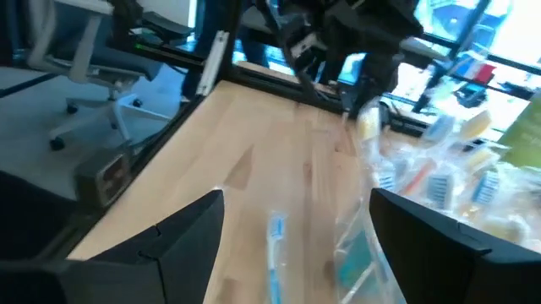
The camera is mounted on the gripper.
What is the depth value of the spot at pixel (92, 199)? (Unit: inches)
10.5 inches
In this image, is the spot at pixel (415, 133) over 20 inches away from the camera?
yes
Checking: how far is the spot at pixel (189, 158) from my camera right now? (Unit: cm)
39.2 centimeters
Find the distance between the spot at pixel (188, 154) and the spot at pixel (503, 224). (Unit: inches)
14.0 inches
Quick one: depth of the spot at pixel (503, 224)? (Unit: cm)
19.7 centimeters
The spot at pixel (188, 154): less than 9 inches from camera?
no
